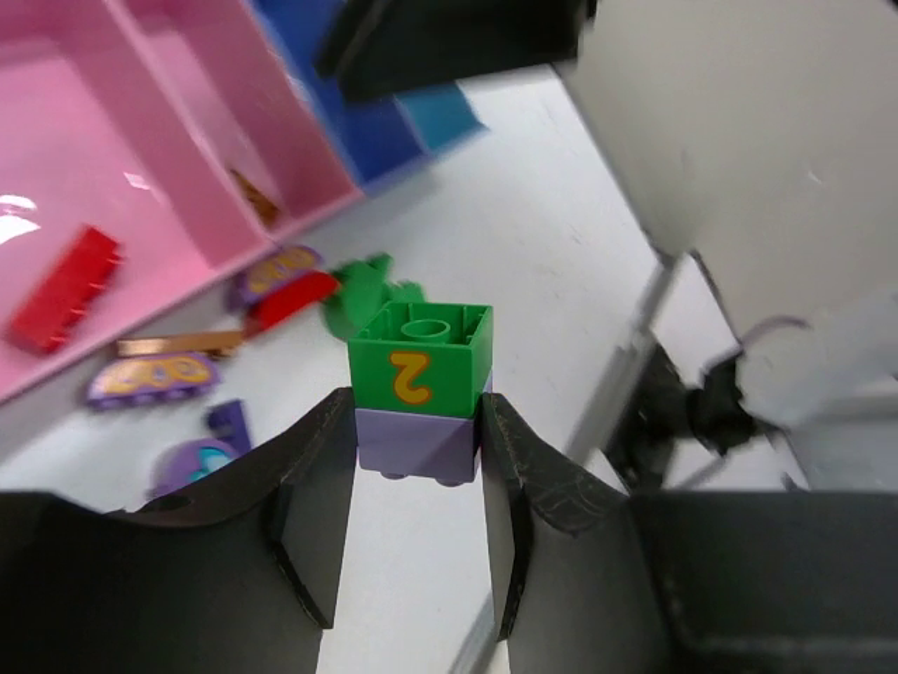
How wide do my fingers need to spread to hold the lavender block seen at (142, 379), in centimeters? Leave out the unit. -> 2.6
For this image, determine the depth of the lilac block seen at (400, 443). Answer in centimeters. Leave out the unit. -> 14.5
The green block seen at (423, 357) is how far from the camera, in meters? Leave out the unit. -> 0.134
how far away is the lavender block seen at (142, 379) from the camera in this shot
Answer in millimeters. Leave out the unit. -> 280
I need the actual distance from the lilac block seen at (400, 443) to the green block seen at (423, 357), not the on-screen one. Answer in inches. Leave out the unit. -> 1.0
